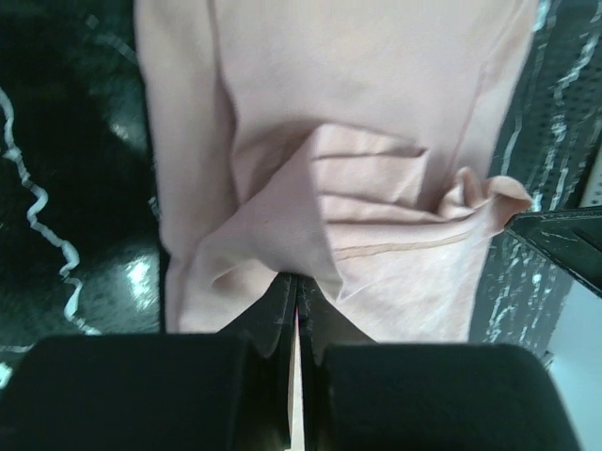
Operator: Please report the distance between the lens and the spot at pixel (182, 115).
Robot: The range from the camera to the spot at pixel (182, 115) is 12.8 cm.
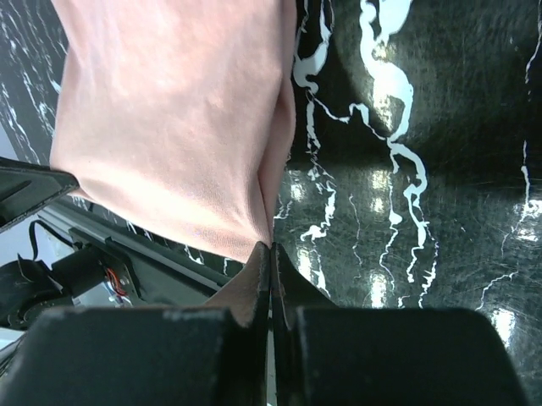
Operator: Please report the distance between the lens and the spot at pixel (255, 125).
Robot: The range from the camera to the spot at pixel (255, 125) is 16.8 cm.
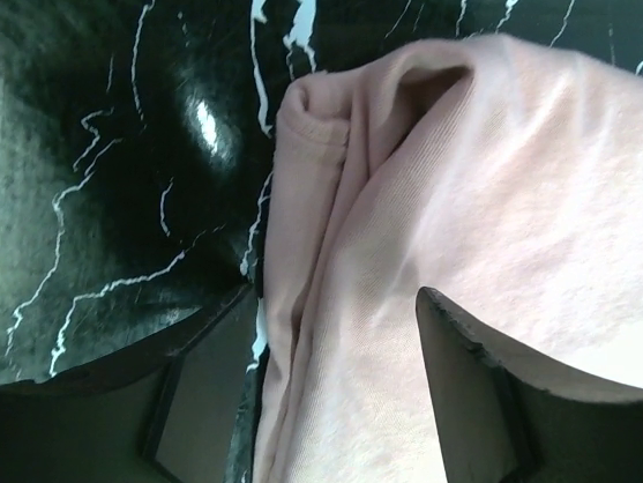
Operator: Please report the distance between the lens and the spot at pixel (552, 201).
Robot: The range from the camera to the spot at pixel (552, 201) is 15.8 cm.
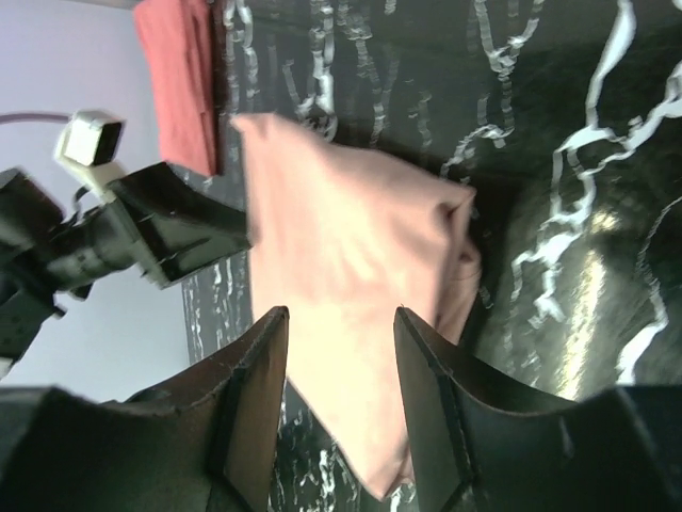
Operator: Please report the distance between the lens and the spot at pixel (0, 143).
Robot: The range from the camera to the spot at pixel (0, 143) is 63.6 cm.
